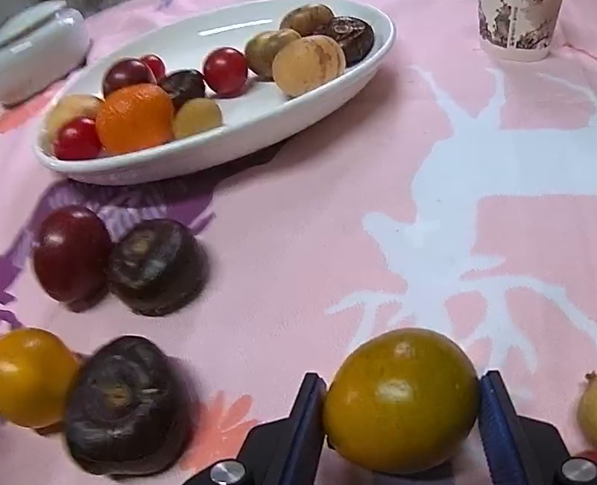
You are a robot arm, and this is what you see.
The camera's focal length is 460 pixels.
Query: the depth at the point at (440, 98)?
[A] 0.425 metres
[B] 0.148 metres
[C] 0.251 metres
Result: [C] 0.251 metres
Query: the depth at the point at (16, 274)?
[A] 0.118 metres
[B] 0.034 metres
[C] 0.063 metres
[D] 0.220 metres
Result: [D] 0.220 metres
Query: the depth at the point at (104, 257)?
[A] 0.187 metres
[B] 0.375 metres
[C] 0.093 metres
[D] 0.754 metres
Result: [A] 0.187 metres
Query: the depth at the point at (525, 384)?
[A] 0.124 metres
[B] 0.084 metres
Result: [A] 0.124 metres
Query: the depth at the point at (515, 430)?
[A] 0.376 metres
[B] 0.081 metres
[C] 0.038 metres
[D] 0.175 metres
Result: [B] 0.081 metres
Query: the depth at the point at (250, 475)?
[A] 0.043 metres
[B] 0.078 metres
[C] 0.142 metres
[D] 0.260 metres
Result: [B] 0.078 metres
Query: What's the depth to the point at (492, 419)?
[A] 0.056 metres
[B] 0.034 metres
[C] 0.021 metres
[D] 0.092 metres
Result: [D] 0.092 metres
